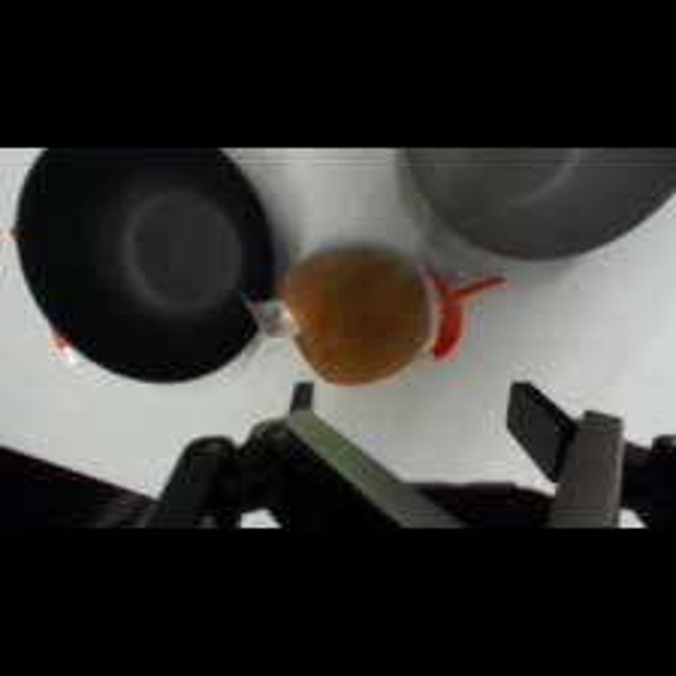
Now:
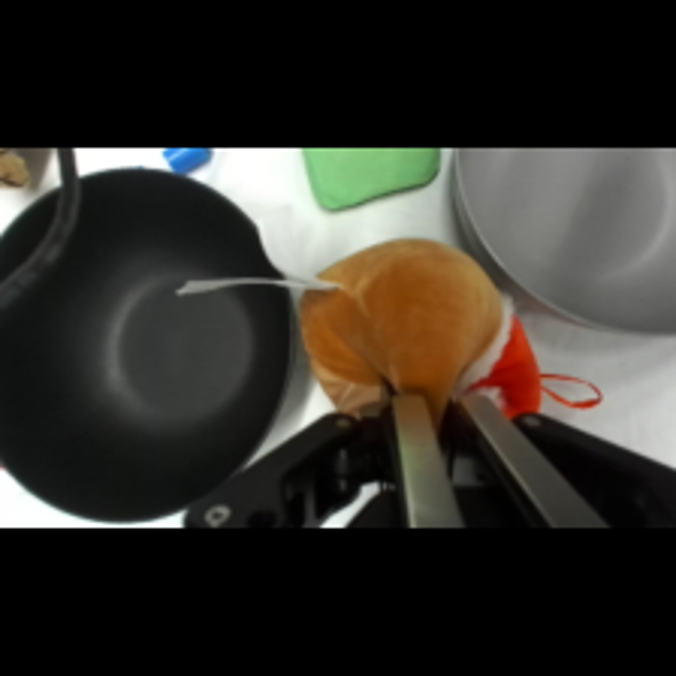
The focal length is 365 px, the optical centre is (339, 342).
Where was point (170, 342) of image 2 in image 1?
[175, 252]
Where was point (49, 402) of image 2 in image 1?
[93, 302]
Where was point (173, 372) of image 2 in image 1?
[181, 276]
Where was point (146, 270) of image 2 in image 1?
[146, 190]
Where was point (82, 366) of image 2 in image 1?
[109, 273]
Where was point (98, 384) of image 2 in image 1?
[124, 286]
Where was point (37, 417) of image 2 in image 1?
[88, 314]
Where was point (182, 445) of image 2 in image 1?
[197, 331]
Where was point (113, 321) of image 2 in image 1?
[125, 234]
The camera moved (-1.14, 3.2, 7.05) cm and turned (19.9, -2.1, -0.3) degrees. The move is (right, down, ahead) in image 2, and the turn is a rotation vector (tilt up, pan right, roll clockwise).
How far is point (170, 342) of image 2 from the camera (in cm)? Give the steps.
In image 1: (175, 252)
Lens distortion: small
Corrected for the turn = (175, 252) rotated by (-19.9, 2.1, 0.3) degrees = (195, 380)
Parallax in y = 380 − 342 = 38 px
Pixels from centre = 380 − 342 = 38 px
Depth = (focal length × move down − pixels from centre × move ahead) / parallax = (365 × 3.2 − 38 × 7.05) / 38 = (1168 − 267.9) / 38 = 900.1 / 38 = 23.7 cm
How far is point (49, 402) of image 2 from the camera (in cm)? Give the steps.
In image 1: (93, 302)
Lens distortion: small
Corrected for the turn = (93, 302) rotated by (-19.9, 2.1, 0.3) degrees = (107, 429)
Parallax in x = 107 − 49 = 58 px
Pixels from centre = 107 − 339 = -232 px
Depth = (focal length × move right − pixels from centre × move ahead) / parallax = (365 × (-1.14) − (-232) × 7.05) / 58 = (-416.1 − (-1635.6)) / 58 = 1219.5 / 58 = 21.0 cm
